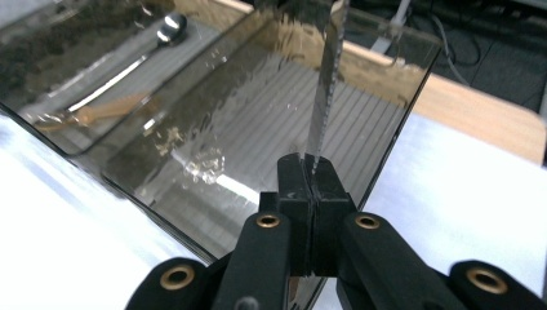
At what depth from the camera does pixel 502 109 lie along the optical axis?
32.9 centimetres

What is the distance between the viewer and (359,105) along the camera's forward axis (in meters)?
0.306

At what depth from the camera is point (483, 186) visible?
25.7 centimetres

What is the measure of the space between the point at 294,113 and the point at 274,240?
246mm

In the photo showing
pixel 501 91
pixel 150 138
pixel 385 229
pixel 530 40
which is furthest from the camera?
pixel 530 40

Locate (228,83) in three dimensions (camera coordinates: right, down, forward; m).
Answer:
(-0.042, -0.068, 0.269)

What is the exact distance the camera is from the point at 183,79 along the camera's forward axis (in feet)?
0.763

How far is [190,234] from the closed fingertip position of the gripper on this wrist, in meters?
0.158

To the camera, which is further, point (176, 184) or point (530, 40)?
point (530, 40)

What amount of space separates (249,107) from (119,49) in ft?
0.643

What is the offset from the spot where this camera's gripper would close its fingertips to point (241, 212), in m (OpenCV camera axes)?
(-0.036, 0.043, 0.131)

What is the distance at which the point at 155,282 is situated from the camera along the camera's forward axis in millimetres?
56

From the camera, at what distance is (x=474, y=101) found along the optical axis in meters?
0.334

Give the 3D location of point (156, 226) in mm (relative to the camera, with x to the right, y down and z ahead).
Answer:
(-99, 61, 238)

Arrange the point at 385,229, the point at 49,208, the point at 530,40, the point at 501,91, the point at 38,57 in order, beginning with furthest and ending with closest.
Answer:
the point at 530,40 > the point at 501,91 > the point at 38,57 > the point at 49,208 > the point at 385,229

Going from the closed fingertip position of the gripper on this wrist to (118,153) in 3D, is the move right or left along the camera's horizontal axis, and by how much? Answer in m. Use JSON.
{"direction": "left", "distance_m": 0.123}

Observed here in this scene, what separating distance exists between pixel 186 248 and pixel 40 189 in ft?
0.508

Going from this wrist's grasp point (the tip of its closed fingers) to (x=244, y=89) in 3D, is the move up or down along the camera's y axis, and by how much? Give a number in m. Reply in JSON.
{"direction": "up", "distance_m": 0.074}

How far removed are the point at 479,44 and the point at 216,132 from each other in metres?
1.637

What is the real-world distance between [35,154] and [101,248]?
0.437 feet

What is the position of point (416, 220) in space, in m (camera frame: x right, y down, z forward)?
(0.124, 0.057, 0.243)

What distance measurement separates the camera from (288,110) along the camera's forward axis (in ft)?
0.995

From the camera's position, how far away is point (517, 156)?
27.2 cm

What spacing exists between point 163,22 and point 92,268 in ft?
1.022

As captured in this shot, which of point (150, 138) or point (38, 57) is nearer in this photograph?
point (150, 138)

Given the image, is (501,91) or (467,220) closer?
(467,220)

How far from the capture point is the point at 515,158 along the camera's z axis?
27.2 cm
